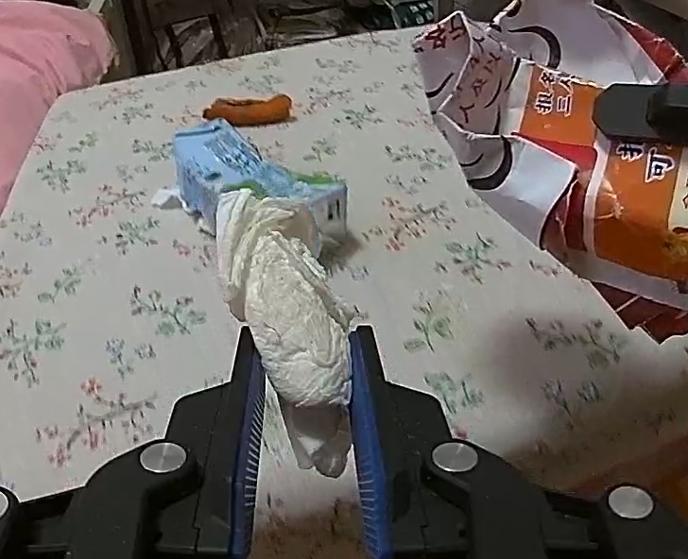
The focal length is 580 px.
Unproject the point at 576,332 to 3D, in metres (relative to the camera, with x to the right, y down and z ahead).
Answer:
(0.113, 0.028, 0.269)

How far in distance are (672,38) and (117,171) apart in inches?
39.25

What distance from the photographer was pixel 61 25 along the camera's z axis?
68.4 cm

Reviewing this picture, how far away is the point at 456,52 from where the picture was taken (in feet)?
0.554

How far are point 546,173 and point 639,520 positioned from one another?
0.125 metres

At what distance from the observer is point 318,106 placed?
49.1 centimetres

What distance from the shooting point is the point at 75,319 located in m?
0.301

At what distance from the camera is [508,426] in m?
0.238

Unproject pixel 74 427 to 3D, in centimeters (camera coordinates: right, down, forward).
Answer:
(-12.2, 7.2, 24.3)

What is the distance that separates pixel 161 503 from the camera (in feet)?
0.240

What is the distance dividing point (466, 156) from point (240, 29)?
1557 mm

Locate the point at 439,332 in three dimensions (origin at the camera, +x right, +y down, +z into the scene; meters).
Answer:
(0.046, 0.026, 0.281)

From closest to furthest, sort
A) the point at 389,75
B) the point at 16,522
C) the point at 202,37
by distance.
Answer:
the point at 16,522 < the point at 389,75 < the point at 202,37

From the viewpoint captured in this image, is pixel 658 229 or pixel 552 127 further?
pixel 552 127

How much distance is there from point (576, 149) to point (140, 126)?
1.357 feet

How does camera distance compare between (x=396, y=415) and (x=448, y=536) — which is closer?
(x=448, y=536)

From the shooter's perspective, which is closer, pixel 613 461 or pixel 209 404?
pixel 209 404

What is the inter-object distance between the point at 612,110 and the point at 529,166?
3.3 centimetres

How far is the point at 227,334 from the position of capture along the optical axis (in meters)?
0.290

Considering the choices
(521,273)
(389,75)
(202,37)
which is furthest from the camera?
(202,37)

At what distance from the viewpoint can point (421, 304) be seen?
11.69 inches

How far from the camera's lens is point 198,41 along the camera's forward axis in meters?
1.506

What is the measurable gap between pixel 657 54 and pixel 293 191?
208 mm
